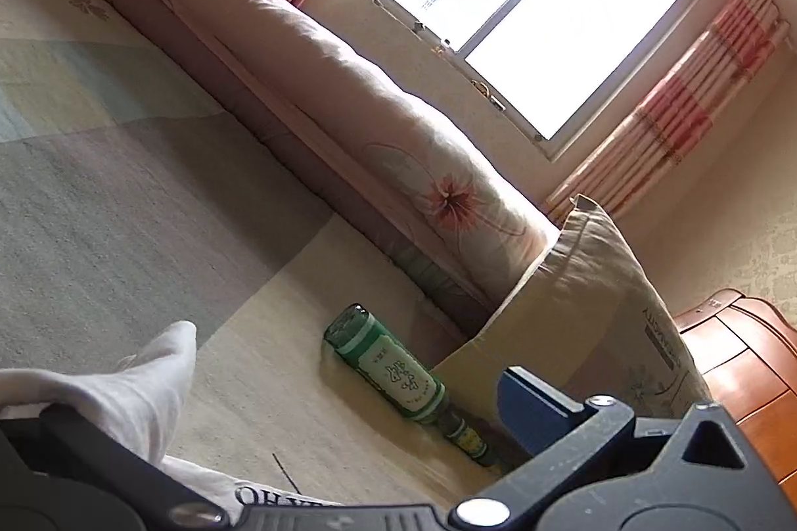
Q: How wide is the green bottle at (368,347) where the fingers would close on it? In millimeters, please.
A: 49 millimeters
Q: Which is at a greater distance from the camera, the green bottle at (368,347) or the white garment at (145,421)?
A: the green bottle
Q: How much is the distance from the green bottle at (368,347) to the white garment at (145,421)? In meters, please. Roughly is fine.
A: 0.36 meters
